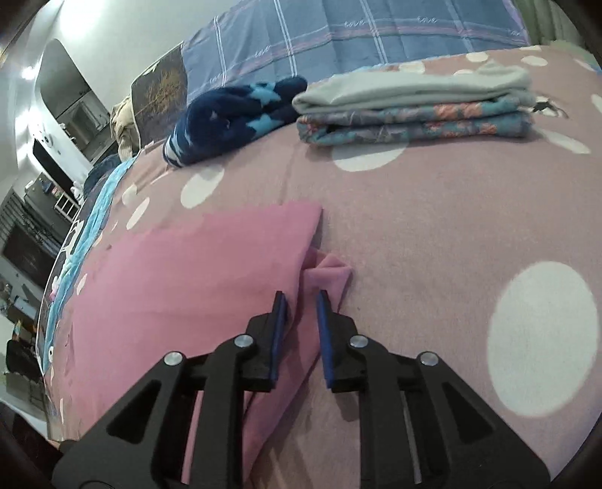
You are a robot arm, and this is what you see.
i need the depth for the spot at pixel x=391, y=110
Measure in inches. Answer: approximately 5.8 in
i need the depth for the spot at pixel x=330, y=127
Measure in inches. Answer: approximately 7.1 in
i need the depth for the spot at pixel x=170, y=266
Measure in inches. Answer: approximately 7.5 in
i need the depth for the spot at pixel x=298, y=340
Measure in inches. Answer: approximately 4.2 in
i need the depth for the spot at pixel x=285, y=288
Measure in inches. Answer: approximately 4.8 in
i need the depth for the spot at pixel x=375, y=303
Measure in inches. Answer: approximately 4.1 in
